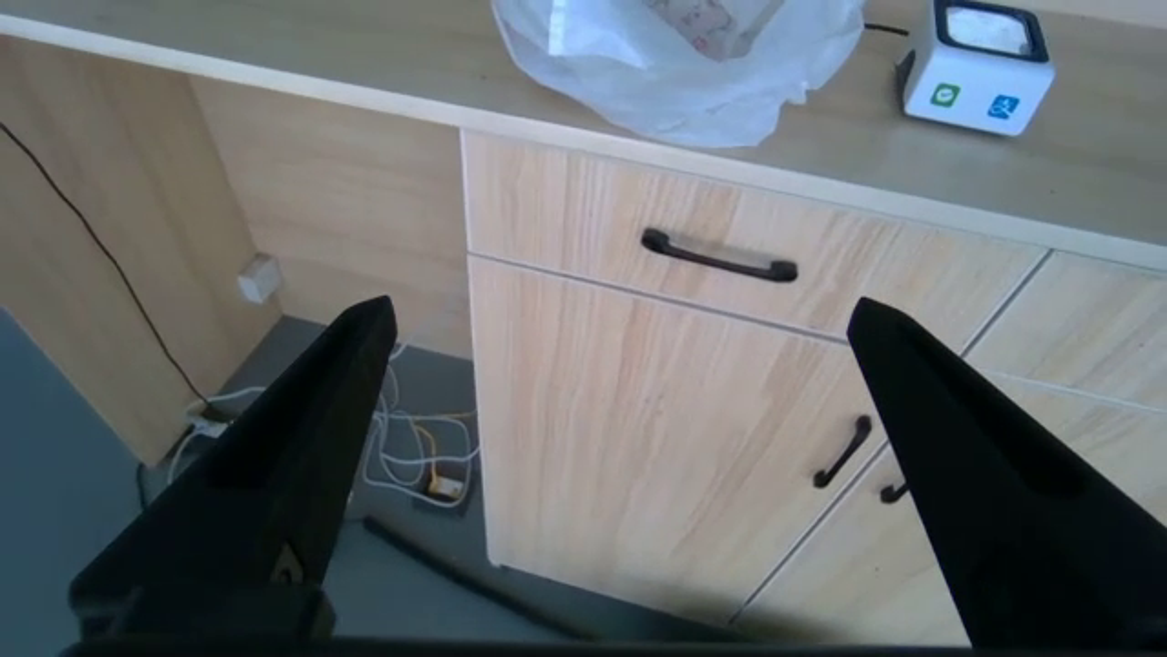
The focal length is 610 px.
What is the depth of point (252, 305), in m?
1.395
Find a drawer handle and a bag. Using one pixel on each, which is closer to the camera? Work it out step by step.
Drawer handle: at (779, 272), depth: about 49.1 cm
Bag: at (686, 70), depth: about 38.4 cm
Depths: 38.4 < 49.1
Closer to the camera: bag
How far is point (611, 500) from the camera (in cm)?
84.5
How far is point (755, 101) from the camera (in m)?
0.424
